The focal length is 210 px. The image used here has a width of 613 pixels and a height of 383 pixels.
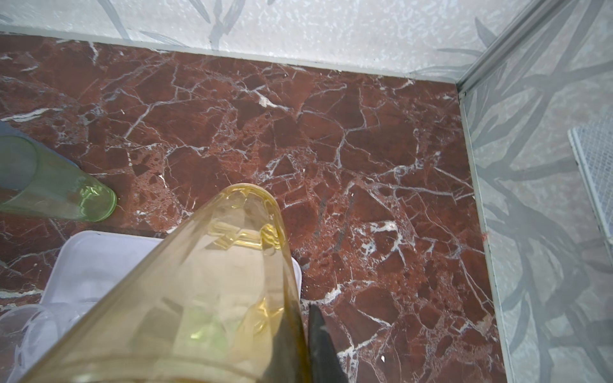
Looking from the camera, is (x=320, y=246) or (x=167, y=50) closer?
(x=320, y=246)

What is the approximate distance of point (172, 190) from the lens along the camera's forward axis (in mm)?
392

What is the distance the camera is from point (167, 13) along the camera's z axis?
0.448 metres

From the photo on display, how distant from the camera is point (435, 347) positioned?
34.7 cm

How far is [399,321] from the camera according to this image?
13.95 inches

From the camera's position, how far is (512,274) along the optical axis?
1.307 ft

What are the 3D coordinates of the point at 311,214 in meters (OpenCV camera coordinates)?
(0.022, 0.037, 0.396)

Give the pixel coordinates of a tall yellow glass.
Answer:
(215,282)

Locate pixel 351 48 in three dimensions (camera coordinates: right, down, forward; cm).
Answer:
(11.9, -30.3, 48.4)

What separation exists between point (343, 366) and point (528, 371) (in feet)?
1.043

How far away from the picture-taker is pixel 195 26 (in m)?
0.467

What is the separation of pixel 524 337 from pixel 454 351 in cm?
13.9

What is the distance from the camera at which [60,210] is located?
29.3cm

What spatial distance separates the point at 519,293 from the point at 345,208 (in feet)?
1.113

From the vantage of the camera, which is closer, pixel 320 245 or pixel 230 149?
pixel 320 245

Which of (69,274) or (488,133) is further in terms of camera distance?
(488,133)

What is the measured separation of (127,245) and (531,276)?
68.4 centimetres

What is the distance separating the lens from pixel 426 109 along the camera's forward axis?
1.573ft
